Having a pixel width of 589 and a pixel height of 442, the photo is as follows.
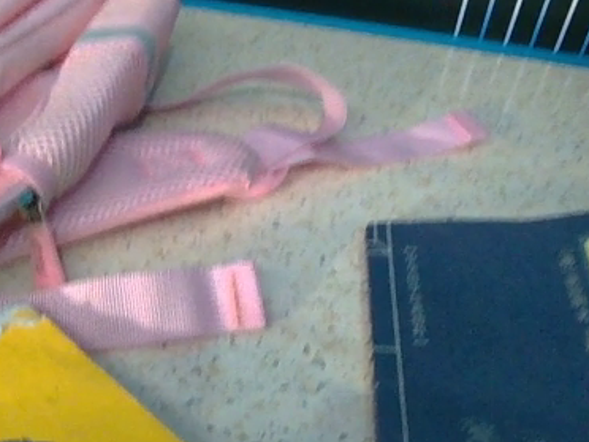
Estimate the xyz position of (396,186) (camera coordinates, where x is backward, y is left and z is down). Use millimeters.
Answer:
(-303, -49, -17)

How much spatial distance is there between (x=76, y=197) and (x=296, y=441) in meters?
0.127

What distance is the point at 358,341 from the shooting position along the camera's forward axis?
0.748 ft

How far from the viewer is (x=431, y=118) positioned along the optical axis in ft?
1.163

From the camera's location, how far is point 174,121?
1.066ft

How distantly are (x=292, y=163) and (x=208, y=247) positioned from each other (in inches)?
2.38

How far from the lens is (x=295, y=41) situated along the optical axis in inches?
16.06

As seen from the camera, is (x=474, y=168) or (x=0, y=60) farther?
(x=474, y=168)

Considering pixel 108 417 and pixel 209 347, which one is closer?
pixel 108 417

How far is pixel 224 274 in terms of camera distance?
0.228 m

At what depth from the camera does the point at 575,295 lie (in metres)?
0.231

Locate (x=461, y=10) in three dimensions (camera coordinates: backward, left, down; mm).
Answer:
(-453, -119, -150)

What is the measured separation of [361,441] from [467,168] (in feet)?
0.557

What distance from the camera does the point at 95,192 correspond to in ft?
0.813

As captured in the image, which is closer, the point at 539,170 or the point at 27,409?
the point at 27,409

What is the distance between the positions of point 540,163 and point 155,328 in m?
0.222

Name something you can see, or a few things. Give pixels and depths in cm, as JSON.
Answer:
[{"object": "dark blue book", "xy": [550, 412], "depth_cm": 19.8}]

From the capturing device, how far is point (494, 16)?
17.82 inches
